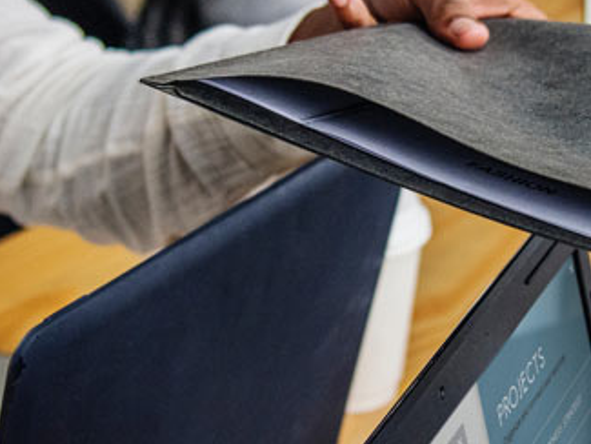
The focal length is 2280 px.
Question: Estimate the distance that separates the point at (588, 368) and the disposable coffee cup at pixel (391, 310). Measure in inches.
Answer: Close to 8.0 inches.

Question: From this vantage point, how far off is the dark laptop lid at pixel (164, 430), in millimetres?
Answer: Somewhere near 808 millimetres.

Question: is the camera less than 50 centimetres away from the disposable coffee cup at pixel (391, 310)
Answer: No.

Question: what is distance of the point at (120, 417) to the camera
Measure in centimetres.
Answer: Its depth is about 77.7 centimetres.

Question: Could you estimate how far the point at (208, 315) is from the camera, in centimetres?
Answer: Estimated at 79.7 centimetres.

